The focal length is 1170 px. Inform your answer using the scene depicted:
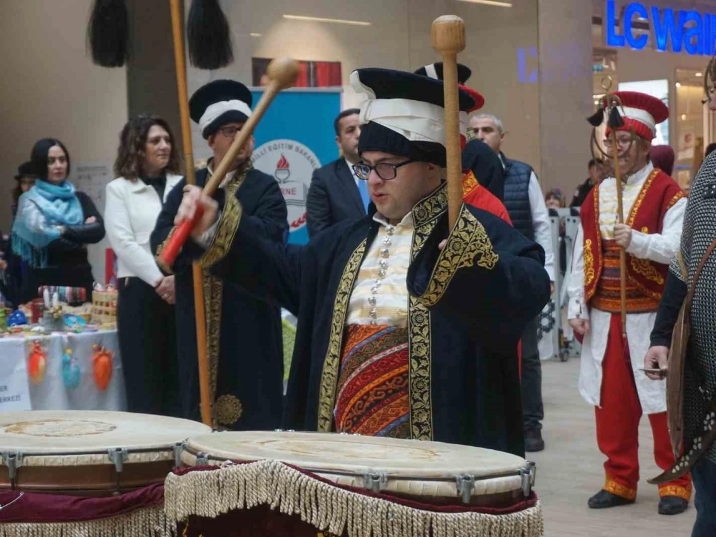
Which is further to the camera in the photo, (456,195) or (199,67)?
(199,67)

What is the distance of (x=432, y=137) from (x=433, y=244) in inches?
12.5

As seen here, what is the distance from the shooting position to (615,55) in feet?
50.9

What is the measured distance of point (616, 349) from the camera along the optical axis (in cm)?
534

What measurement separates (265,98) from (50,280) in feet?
14.9

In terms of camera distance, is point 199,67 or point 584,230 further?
point 584,230

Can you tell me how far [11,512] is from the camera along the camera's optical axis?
2.58 meters

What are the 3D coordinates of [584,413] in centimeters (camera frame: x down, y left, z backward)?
(99, -154, -794)

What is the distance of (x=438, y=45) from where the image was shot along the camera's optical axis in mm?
2371

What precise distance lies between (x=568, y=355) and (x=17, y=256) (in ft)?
16.6

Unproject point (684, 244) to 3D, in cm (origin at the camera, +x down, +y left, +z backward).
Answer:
(-7, -99, -355)

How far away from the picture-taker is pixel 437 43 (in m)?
2.37

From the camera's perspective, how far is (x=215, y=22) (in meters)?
4.37

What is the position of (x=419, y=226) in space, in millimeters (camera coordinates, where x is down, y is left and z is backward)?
(-106, -156, -2971)

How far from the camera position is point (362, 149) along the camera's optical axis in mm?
2906

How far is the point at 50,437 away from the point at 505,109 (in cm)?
1146

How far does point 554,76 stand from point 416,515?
1232 cm

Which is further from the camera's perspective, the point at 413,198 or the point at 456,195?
the point at 413,198

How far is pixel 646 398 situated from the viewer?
17.2 feet

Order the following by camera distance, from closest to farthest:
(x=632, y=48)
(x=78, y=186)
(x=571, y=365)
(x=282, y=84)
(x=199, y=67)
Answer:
(x=282, y=84)
(x=199, y=67)
(x=571, y=365)
(x=78, y=186)
(x=632, y=48)

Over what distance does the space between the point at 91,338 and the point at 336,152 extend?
9.22ft

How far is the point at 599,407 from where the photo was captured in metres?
5.44

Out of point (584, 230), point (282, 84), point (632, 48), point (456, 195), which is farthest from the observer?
point (632, 48)
